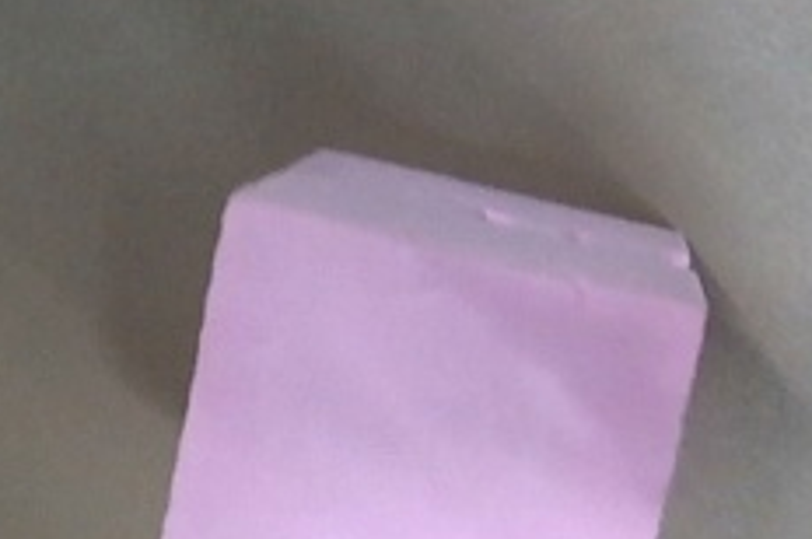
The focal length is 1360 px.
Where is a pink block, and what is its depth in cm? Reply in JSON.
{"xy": [432, 439], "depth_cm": 16.8}
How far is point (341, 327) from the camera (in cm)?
16.9
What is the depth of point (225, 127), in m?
0.228
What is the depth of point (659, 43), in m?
0.223
